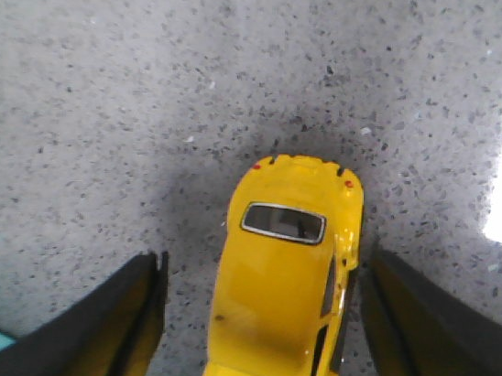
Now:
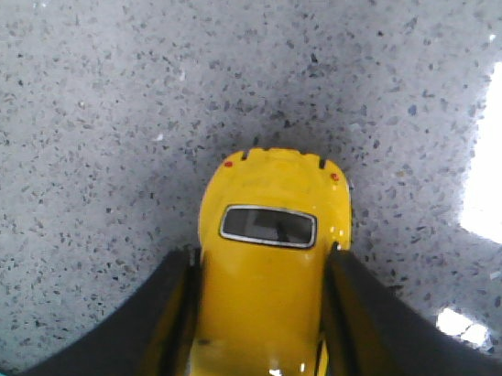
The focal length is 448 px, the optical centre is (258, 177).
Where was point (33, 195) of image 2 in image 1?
[76, 189]
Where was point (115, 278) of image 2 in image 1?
hidden
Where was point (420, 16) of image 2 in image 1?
[424, 33]
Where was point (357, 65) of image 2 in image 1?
[368, 76]
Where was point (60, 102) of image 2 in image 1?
[103, 107]
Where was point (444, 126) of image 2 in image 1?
[446, 131]
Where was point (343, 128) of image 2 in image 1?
[355, 132]
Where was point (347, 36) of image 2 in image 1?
[359, 50]
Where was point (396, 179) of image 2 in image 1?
[402, 178]
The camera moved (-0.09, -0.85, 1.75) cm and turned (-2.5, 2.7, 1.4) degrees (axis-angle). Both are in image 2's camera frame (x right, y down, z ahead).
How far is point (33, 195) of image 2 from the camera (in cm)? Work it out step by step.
In image 1: (76, 189)
Lens distortion: small
With the camera's turn undone = (76, 189) rotated by (2.5, -2.7, -1.4) degrees = (51, 174)
Disparity in y = 174 - 195 = -21 px
Pixels from centre = 174 - 177 = -3 px
Depth = (focal length * move down - pixels from centre * move ahead) / disparity = (448 * (-0.85) - (-3) * 1.75) / (-21) = (-380.8 - (-5.25)) / (-21) = -375.55 / (-21) = 17.9 cm
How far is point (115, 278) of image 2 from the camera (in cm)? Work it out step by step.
In image 1: hidden, so can't triangulate
Estimated depth ≈ 17.9 cm
